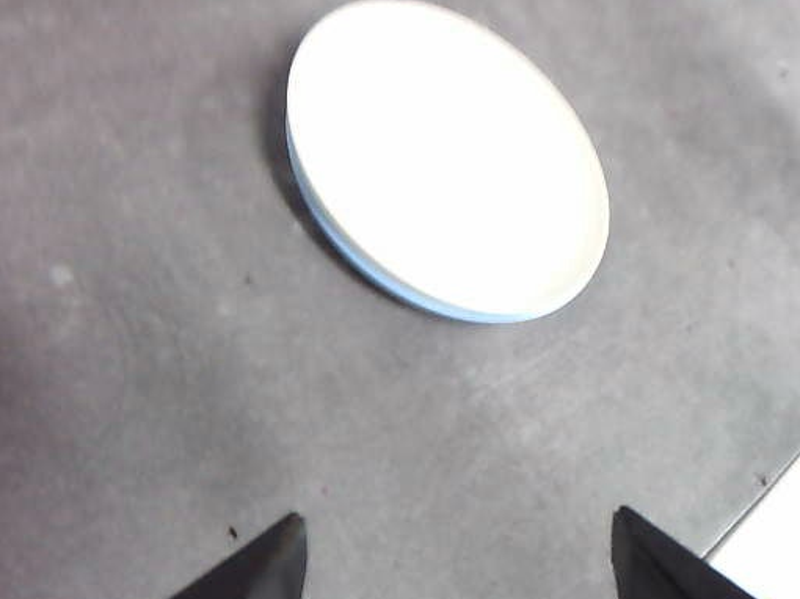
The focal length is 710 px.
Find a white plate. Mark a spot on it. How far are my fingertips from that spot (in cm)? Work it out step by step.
Where the fingertips would meet: pixel (467, 531), depth ~ 12.3 cm
White plate: pixel (447, 157), depth ~ 44.8 cm
Ahead = object depth - fingertip depth = 44.8 - 12.3 = 32.5 cm
Right of the fingertips ~ -1.0 cm
Down from the fingertips ~ -15.7 cm
Total distance = sqrt(ahead**2 + right**2 + down**2) = sqrt(32.5**2 + (-1.0)**2 + (-15.7)**2) = 36.1 cm
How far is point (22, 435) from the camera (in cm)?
28.5
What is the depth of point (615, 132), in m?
0.532
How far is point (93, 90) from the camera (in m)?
0.358
